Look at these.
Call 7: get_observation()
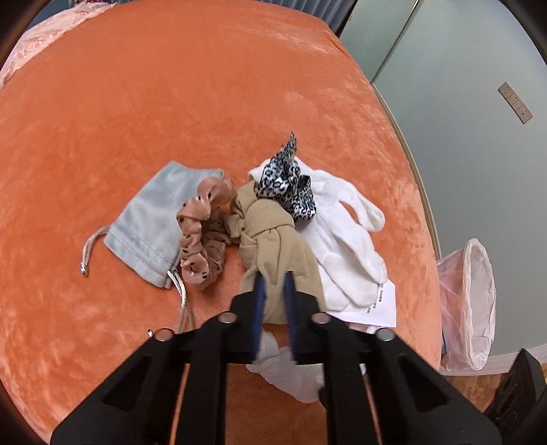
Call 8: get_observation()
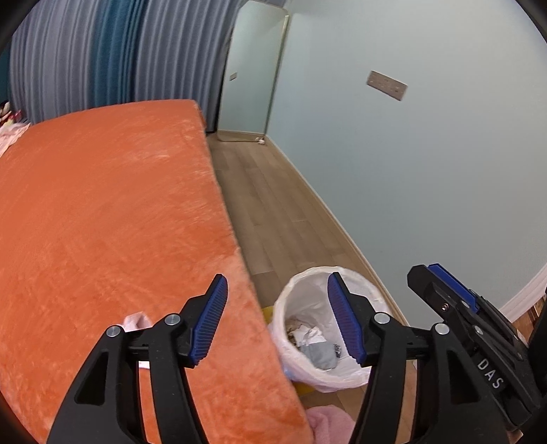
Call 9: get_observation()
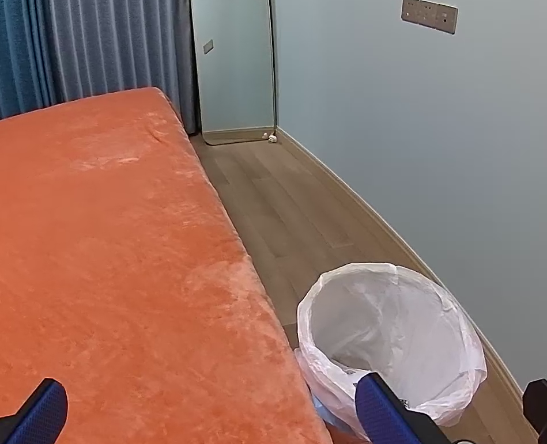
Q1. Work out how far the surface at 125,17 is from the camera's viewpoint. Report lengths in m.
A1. 1.631

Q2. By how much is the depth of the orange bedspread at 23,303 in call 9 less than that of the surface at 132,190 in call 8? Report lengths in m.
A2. 0.078

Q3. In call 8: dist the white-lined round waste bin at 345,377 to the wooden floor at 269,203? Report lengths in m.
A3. 1.190

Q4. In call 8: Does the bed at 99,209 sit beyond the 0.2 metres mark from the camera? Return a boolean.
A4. True

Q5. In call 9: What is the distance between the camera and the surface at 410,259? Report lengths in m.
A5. 1.301

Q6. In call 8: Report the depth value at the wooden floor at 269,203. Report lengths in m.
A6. 1.390

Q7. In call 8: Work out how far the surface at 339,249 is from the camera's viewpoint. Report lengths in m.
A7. 1.232

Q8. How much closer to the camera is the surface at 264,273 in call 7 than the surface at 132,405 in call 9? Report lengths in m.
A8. 0.204

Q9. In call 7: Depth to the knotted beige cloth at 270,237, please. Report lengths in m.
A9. 0.127

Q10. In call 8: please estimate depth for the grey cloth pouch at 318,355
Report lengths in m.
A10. 0.446

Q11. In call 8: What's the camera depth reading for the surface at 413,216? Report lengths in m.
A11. 0.840

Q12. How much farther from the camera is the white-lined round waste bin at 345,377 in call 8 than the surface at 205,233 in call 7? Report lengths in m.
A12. 0.123

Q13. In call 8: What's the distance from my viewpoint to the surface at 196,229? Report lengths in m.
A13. 0.461

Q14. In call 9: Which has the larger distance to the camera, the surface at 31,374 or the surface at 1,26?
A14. surface at 1,26

